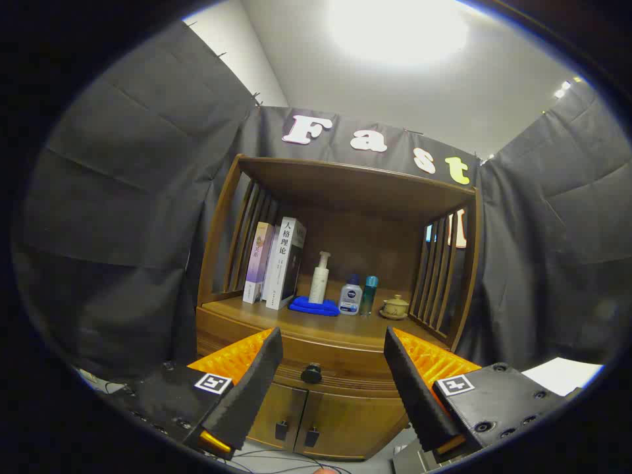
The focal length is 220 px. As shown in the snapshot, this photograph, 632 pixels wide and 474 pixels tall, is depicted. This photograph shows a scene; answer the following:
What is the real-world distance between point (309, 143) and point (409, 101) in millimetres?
1473

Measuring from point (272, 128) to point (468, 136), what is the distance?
201.3cm

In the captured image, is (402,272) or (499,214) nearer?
(402,272)

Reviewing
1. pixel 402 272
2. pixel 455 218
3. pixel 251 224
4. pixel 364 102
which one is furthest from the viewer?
pixel 364 102

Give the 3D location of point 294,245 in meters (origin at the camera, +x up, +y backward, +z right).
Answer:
(-0.027, -0.587, -0.059)

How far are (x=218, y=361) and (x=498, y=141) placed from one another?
2.853 meters

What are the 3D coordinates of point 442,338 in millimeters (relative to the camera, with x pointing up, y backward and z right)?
(-253, -361, 270)

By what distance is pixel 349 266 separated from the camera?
718mm

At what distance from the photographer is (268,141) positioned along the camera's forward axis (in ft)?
4.340

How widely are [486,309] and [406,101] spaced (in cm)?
239.4

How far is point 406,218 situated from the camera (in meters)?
0.674

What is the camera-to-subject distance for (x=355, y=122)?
1.504m

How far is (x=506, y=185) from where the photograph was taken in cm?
99.9

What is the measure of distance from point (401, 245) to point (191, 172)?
3.472 ft

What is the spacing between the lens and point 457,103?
1479mm

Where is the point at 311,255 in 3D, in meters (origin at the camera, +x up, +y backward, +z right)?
(-0.074, -0.739, -0.018)

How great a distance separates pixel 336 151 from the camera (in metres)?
1.388

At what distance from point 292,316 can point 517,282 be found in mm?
1104

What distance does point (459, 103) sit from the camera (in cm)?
146.4

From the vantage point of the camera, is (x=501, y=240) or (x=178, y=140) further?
(x=501, y=240)

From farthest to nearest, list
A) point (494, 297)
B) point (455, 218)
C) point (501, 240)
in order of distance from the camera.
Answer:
point (501, 240), point (494, 297), point (455, 218)

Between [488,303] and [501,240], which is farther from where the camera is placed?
[501,240]

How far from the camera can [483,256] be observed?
0.952 m
